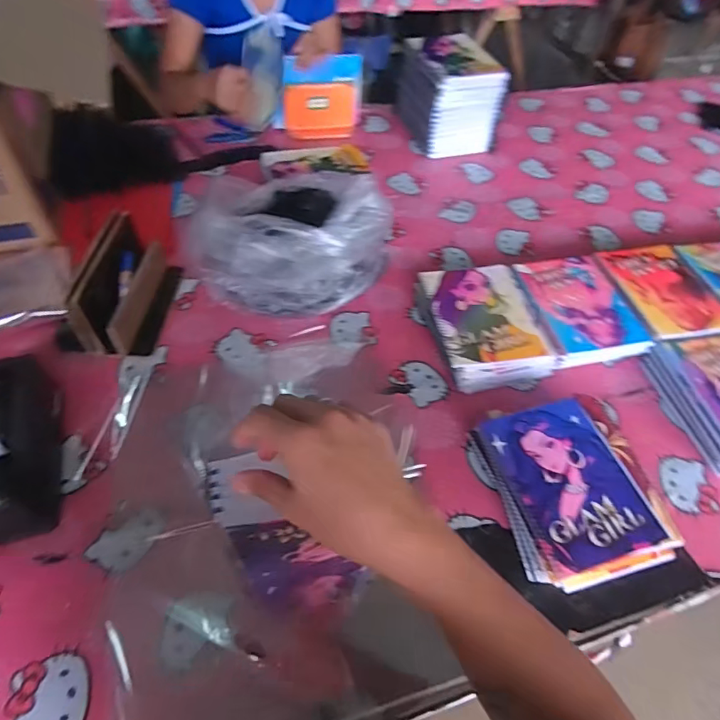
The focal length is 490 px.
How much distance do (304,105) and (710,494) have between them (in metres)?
1.099

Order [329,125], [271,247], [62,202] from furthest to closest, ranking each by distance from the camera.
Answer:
[329,125]
[62,202]
[271,247]

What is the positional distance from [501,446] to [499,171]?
0.768 meters

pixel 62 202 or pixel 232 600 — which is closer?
pixel 232 600

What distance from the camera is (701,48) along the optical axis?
79.43 inches

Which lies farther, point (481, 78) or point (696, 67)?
point (696, 67)

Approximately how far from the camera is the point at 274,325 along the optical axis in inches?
31.60

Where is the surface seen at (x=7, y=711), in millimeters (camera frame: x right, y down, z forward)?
(-340, 338, 472)

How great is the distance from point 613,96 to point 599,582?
1454 mm

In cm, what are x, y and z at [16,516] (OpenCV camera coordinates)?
(-39.9, 18.2, 56.9)

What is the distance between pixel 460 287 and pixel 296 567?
491 millimetres

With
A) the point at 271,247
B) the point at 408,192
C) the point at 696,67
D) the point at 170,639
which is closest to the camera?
the point at 170,639

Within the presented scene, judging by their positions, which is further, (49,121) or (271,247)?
(49,121)

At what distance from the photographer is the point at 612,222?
104.3 cm

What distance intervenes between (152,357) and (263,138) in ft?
2.217

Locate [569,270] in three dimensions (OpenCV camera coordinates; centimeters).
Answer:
(36.6, -15.7, 85.5)

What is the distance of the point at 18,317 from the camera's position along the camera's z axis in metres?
0.762

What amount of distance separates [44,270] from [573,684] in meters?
0.930

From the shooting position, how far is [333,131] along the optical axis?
1.199m

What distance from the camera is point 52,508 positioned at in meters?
0.586

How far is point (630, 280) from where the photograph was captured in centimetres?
84.3

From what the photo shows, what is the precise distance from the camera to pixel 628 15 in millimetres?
2212

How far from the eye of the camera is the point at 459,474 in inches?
25.65
